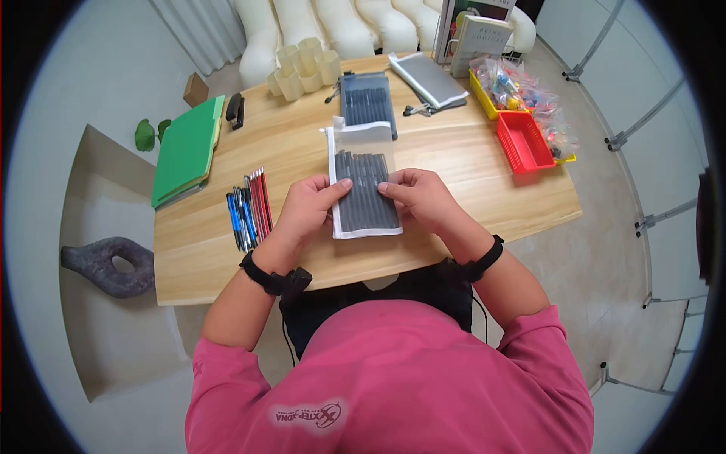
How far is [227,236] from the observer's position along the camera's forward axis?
454mm

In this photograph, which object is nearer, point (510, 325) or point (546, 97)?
point (510, 325)

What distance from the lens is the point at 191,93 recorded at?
1.224 metres

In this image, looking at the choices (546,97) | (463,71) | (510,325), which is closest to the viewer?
(510,325)

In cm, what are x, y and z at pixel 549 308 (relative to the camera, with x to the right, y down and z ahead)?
(30.0, 13.0, 26.0)

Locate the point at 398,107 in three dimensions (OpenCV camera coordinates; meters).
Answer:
(0.091, -0.283, 0.502)

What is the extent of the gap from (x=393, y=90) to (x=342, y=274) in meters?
0.458

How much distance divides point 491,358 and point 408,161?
398 millimetres

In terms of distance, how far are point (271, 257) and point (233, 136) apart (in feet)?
1.316

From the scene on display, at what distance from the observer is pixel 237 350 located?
0.949ft

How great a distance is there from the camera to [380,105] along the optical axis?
1.588ft

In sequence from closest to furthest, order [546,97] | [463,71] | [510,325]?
[510,325] → [546,97] → [463,71]

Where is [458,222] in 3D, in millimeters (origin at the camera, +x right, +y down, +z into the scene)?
(145, -5, 323)

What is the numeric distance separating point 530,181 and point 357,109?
0.440 meters

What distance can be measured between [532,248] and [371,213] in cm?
125.6

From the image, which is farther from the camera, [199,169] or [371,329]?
[199,169]

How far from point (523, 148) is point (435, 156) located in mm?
269

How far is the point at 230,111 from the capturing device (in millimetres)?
491

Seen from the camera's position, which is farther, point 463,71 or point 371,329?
point 463,71

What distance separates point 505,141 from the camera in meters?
0.444

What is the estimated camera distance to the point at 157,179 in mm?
489

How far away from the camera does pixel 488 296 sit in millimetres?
329

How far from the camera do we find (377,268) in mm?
420
